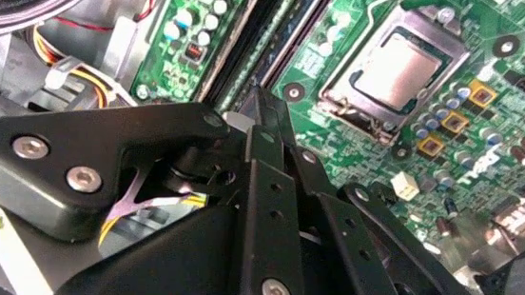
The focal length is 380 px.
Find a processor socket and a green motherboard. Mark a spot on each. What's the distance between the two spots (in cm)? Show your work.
Processor socket: pixel (377, 88), depth ≈ 19.7 cm
Green motherboard: pixel (409, 88), depth ≈ 19.5 cm
Difference across the image ≈ 1.6 cm
Depth difference = 19.7 - 19.5 = 0.2 cm
Distance = √(difference across the image² + depth difference²) = √(1.6² + 0.2²) = 1.6 cm
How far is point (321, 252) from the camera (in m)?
0.092
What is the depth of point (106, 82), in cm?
20.2
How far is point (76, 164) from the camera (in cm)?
7.7
